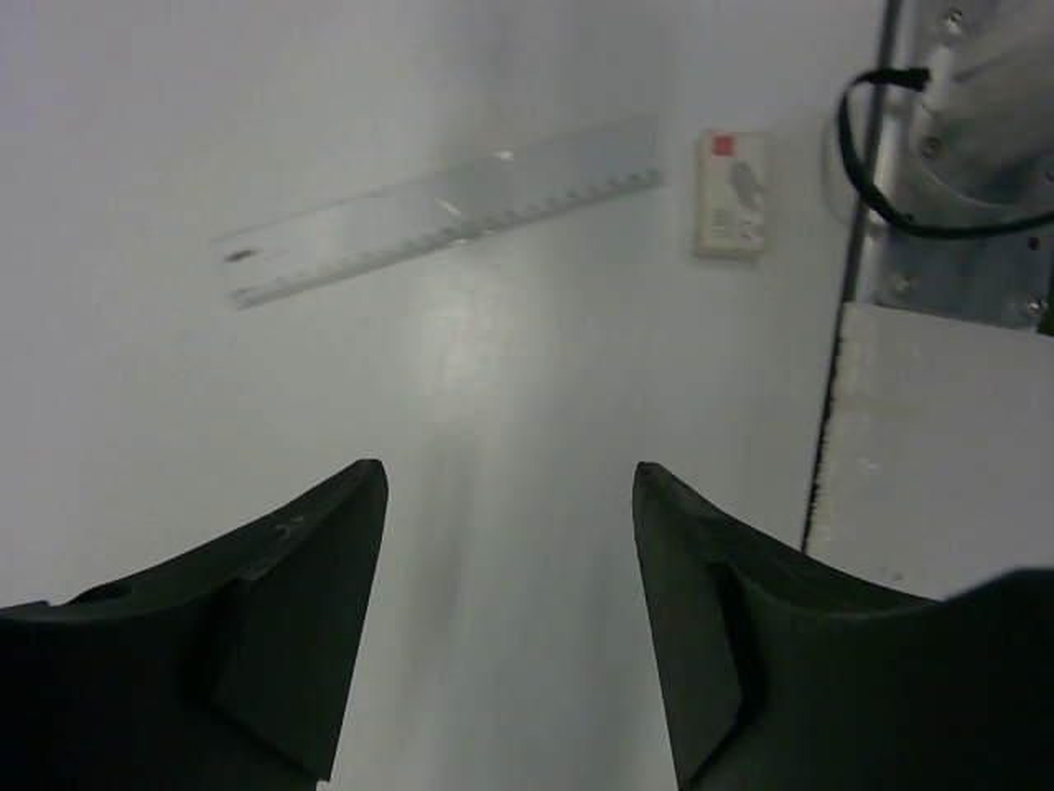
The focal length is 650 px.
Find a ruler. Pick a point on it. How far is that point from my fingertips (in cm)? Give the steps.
Where the fingertips would meet: at (506, 475), depth ≈ 14.9 cm
Ruler: at (341, 239), depth ≈ 29.1 cm
Ahead = object depth - fingertip depth = 29.1 - 14.9 = 14.2 cm
Right of the fingertips ≈ -8.0 cm
Down from the fingertips ≈ -9.1 cm
Total distance = √(ahead² + right² + down²) = √(14.2² + (-8.0)² + (-9.1)²) = 18.7 cm
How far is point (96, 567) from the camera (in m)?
0.286
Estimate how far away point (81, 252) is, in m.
0.286
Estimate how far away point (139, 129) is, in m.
0.287
